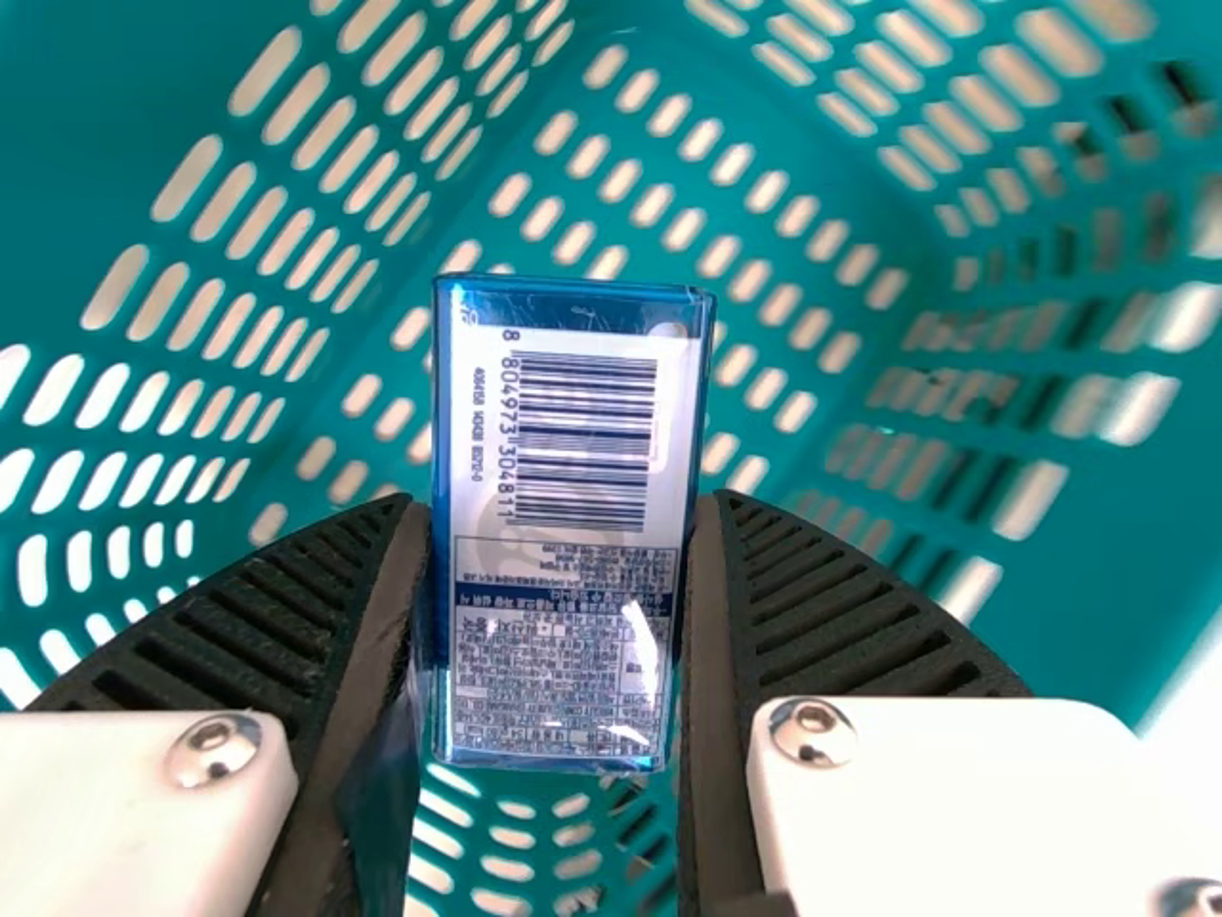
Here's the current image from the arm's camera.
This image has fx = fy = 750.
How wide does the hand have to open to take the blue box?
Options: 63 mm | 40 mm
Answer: 40 mm
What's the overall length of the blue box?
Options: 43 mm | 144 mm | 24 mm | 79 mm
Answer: 79 mm
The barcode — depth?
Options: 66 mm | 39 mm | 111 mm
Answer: 111 mm
